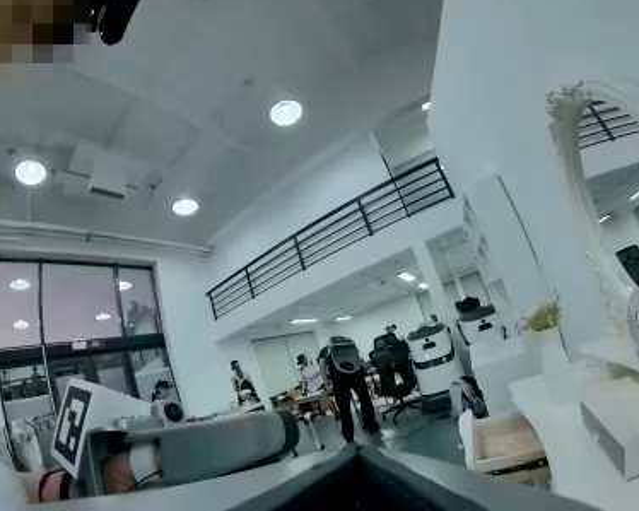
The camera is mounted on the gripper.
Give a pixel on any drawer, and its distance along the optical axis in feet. <510, 441>, 1.9 feet
